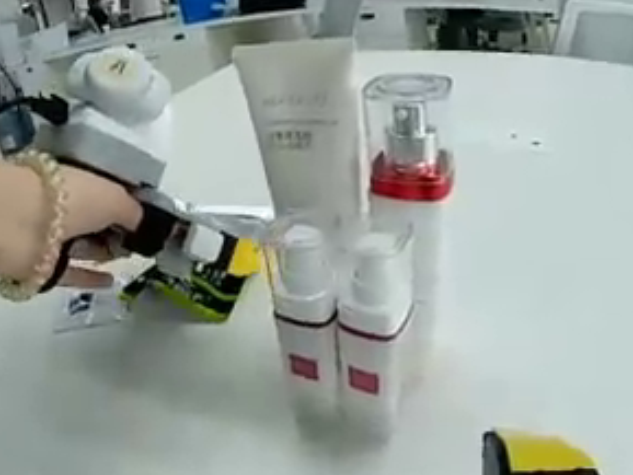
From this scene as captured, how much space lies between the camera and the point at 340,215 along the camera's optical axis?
0.237 meters

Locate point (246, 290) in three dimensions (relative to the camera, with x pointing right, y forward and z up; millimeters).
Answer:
(-54, 356, -41)

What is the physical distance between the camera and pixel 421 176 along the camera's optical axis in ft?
0.663

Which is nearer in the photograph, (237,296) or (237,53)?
(237,53)

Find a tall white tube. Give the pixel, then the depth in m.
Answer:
(296, 130), 0.219 m

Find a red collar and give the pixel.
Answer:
(410, 184)

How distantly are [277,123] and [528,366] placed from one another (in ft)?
0.683

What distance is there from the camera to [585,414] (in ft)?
0.733

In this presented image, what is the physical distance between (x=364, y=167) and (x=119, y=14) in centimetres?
521.3

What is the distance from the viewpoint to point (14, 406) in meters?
0.263

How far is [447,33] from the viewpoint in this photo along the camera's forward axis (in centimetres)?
282.9

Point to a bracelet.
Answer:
(58,219)

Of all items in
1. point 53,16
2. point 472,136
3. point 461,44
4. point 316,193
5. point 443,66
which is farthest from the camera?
point 53,16

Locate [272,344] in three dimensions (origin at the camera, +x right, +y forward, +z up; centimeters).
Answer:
(-2.8, 30.4, -7.2)

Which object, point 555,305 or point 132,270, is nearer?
point 555,305

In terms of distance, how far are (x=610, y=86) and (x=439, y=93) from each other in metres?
0.784

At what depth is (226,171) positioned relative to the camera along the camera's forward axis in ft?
1.821

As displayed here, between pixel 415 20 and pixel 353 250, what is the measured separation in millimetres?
2553

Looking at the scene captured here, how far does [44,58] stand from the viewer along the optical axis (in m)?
3.005

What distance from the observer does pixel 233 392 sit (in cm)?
27.1
